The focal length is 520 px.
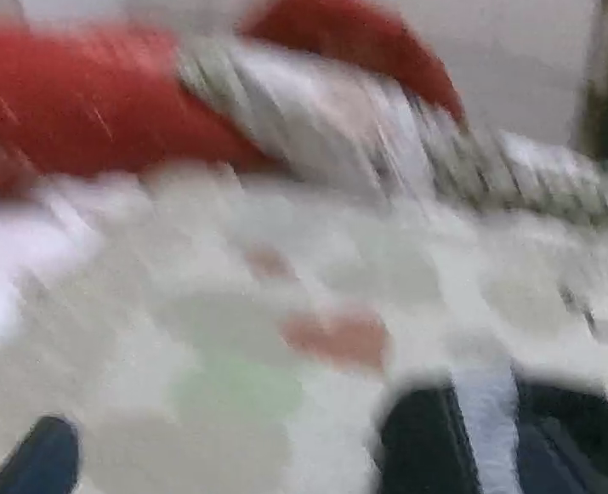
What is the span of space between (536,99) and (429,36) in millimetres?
528

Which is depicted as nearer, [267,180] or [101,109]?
[101,109]

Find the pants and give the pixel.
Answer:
[446,487]

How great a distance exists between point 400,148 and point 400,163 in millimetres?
44

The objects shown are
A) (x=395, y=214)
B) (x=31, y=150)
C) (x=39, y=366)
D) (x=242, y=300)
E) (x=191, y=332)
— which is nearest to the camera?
(x=39, y=366)

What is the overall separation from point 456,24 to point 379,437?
209.1cm

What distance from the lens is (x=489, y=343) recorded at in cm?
44.5

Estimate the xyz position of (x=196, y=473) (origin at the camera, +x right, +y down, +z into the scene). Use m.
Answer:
(-0.063, 0.132, 0.281)

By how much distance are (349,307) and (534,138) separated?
194.1cm

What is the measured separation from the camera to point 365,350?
0.42 m

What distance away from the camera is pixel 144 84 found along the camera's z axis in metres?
0.69

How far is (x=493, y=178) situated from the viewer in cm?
75.4

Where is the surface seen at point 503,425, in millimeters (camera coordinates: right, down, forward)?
(110, 97, 261)

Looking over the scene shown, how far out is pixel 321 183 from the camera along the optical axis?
79.6 centimetres

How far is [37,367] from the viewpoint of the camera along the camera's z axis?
33.7cm

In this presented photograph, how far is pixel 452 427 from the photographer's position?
25.8cm

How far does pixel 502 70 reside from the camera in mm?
2016

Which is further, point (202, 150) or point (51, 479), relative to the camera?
point (202, 150)
